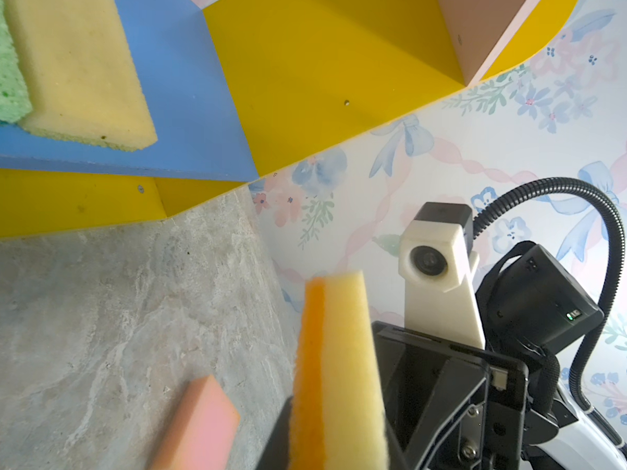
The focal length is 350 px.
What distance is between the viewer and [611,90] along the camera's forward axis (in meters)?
0.622

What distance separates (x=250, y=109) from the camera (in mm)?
412

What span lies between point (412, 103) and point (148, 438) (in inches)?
16.12

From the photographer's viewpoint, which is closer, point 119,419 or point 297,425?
point 297,425

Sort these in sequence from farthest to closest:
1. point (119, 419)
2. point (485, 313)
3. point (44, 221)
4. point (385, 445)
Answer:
point (119, 419) > point (44, 221) > point (485, 313) > point (385, 445)

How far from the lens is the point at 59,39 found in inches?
6.75

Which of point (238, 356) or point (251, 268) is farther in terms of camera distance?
point (251, 268)

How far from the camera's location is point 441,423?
0.545 feet

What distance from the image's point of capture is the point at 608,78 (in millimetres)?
623

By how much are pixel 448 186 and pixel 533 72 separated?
26.7cm

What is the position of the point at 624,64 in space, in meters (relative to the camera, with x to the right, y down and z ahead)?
(0.588, -0.302, 0.615)

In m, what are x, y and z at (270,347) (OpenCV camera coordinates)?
(-0.072, 0.181, 0.625)

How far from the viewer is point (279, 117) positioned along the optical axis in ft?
1.330

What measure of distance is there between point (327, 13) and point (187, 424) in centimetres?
43.0

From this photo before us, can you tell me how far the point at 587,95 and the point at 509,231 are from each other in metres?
0.283

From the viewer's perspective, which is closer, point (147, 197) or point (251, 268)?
point (147, 197)

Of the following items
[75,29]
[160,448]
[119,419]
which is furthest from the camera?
[160,448]

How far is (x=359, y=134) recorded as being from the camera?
1.270ft

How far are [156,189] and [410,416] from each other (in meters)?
0.382

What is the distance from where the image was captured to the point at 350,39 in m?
0.376

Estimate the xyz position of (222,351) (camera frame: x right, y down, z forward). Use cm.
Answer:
(-12.3, 14.8, 49.6)

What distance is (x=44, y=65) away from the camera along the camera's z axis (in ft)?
0.526

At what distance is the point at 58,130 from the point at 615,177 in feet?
2.720
